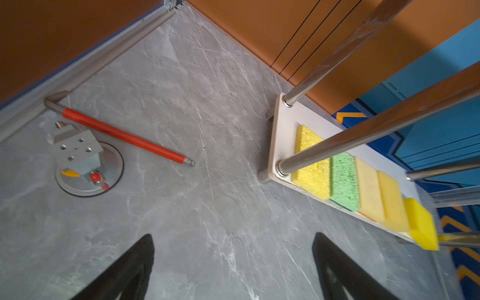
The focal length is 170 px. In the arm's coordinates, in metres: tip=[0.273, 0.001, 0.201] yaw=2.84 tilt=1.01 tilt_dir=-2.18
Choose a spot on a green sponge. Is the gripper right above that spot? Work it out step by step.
Green sponge: pixel (344, 180)
Spot straight below the gripper: (175, 241)
Offset right in the image ≈ 0.292 m
Offset up in the image ≈ 0.096 m
Image right, in the arm's axes = (cos(yaw), sin(yaw)) = (cos(2.84), sin(2.84)) = (-0.955, 0.297)
Image up, in the arm's axes = (-sin(yaw), cos(yaw)) = (-0.297, -0.955)
Move = offset right × image right + offset up × image up = 0.292 × (-0.955, 0.297) + 0.096 × (-0.297, -0.955) = (-0.307, -0.005) m
Goal = tip + move = (0.273, 0.001) + (-0.307, -0.005) = (-0.034, -0.004) m
Length of the move = √((-0.307)² + (-0.005)²) = 0.307 m
Lined up (within 0.02 m)? 0.307 ≥ 0.02, so no
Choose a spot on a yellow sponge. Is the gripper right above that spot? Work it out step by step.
Yellow sponge: pixel (369, 186)
Spot straight below the gripper: (175, 241)
Offset right in the image ≈ 0.370 m
Offset up in the image ≈ 0.093 m
Image right, in the arm's axes = (cos(yaw), sin(yaw)) = (cos(2.84), sin(2.84)) = (-0.955, 0.297)
Image up, in the arm's axes = (-sin(yaw), cos(yaw)) = (-0.297, -0.955)
Move = offset right × image right + offset up × image up = 0.370 × (-0.955, 0.297) + 0.093 × (-0.297, -0.955) = (-0.381, 0.021) m
Goal = tip + move = (0.273, 0.001) + (-0.381, 0.021) = (-0.108, 0.022) m
Length of the move = √((-0.381)² + 0.021²) = 0.382 m
Lined up (within 0.02 m)? 0.382 ≥ 0.02, so no
